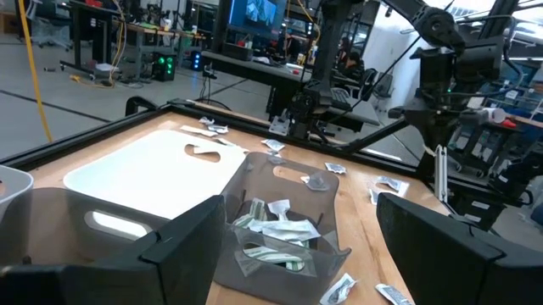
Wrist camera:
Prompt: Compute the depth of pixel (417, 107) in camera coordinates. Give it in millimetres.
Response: about 556 millimetres

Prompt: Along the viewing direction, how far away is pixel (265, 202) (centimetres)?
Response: about 43.3 centimetres

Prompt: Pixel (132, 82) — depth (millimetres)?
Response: about 3815 millimetres

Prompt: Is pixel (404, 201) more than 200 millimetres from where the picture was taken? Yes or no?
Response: no

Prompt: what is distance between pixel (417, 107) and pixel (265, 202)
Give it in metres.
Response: about 0.372 metres

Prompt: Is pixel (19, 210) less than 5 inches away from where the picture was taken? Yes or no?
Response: no

